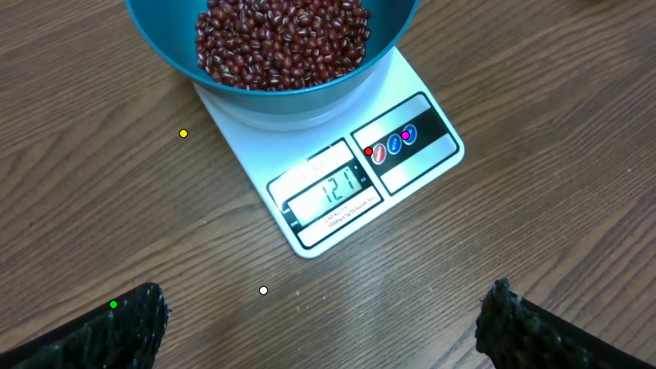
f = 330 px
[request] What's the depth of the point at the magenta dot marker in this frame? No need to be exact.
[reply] 0.25m.
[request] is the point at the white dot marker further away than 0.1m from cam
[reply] Yes.
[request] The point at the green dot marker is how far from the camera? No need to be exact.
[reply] 0.08m.
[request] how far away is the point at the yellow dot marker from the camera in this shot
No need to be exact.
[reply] 0.26m.
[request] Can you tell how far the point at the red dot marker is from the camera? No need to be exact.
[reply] 0.25m.
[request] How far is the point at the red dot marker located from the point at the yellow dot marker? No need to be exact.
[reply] 0.15m.
